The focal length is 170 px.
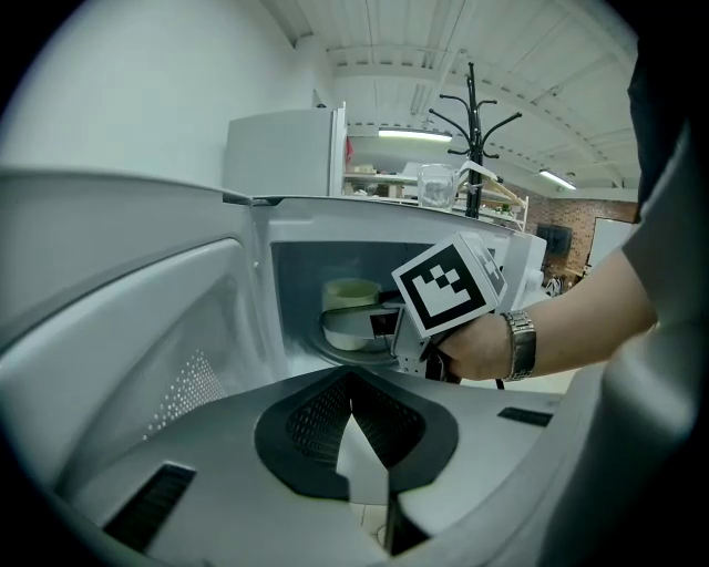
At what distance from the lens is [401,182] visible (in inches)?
114.76

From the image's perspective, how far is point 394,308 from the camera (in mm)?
156

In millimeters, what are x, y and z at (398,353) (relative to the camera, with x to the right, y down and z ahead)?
(47, 75, 155)

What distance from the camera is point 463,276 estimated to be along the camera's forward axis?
4.42 inches

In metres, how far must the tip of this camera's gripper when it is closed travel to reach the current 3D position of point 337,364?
0.130

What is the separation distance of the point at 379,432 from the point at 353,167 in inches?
134.83

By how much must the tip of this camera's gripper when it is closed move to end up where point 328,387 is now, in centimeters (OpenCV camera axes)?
(-1.9, 0.0, -3.6)

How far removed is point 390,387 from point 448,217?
0.531ft

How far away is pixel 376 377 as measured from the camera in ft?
0.278

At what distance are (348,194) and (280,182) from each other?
2749 mm

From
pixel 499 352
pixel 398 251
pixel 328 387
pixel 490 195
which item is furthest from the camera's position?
pixel 490 195

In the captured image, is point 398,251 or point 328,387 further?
point 398,251

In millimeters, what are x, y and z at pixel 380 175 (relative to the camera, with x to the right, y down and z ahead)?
(545, -1915, 2767)

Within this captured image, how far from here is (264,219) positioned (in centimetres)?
11.0

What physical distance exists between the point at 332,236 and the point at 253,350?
0.102 m

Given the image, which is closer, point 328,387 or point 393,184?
point 328,387

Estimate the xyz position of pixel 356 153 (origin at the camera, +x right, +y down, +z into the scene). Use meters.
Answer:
(0.108, -2.588, 2.955)

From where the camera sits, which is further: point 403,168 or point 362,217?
point 403,168

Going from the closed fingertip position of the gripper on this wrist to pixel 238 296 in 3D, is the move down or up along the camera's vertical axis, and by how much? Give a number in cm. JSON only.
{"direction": "up", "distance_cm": 4.4}

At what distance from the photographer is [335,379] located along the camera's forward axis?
8.2cm

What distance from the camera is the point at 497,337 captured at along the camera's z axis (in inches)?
4.30

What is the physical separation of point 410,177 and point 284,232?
3.401m

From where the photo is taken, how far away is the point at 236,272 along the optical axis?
0.253 feet

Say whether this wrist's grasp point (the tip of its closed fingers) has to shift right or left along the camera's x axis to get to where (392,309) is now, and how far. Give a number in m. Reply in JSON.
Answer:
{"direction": "right", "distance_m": 0.032}

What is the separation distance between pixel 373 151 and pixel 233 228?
3848 mm

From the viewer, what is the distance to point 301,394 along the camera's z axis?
0.064m

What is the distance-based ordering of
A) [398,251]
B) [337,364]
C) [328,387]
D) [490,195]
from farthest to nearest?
[490,195] > [398,251] > [337,364] > [328,387]
